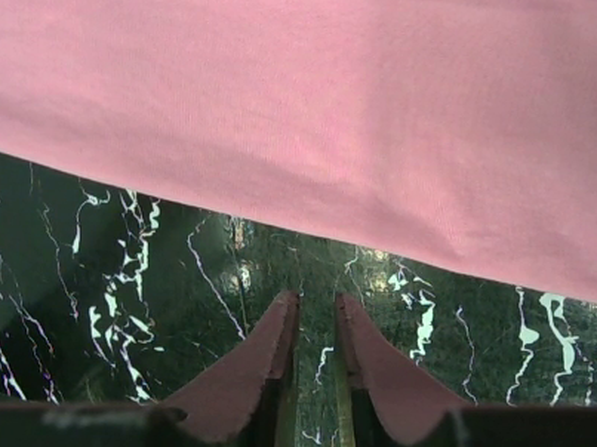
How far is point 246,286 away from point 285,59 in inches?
4.20

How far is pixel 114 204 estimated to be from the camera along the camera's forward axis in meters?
0.288

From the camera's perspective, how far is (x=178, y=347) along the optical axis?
30.7 centimetres

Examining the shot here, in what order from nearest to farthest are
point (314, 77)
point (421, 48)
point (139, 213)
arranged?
point (421, 48), point (314, 77), point (139, 213)

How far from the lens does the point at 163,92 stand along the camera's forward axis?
24.5 cm

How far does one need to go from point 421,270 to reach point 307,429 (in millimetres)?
113

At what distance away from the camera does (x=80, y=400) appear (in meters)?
0.367

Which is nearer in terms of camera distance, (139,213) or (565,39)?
(565,39)

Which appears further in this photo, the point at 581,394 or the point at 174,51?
the point at 174,51

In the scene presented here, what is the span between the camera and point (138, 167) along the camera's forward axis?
0.870 ft

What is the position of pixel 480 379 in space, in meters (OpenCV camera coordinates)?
(0.074, 0.063, 0.231)

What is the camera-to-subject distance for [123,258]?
0.984 feet

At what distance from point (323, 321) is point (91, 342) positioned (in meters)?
0.157

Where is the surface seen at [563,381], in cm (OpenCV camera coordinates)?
(10.1, 6.0, 21.6)

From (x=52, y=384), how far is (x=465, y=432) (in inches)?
15.14

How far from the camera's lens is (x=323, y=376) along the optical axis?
0.269 metres

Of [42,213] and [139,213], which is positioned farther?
[42,213]

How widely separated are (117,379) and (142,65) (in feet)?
0.622

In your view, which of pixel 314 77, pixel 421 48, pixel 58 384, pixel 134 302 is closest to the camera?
pixel 421 48

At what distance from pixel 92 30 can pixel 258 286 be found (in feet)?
0.432

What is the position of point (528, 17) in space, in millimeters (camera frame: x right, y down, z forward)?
(70, -63, 175)

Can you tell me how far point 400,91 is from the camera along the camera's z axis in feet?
0.658

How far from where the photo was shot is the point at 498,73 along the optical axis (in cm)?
18.4
